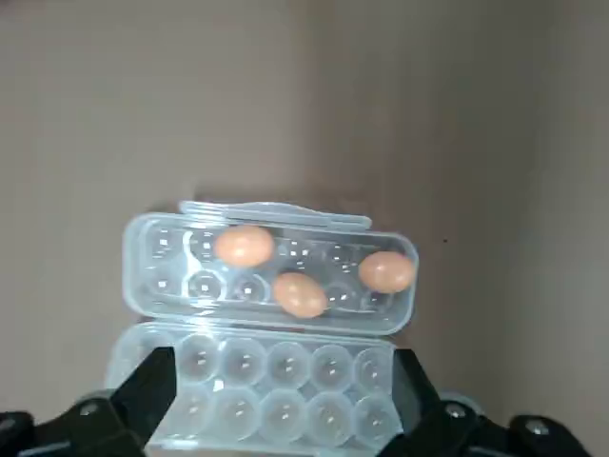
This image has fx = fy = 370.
How should the jaws travel relative to themselves to get to the light-brown oval egg @ (x=244, y=247), in millimetres? Reply in plain English. Answer: Roughly 55 mm left, 12 mm up and 203 mm forward.
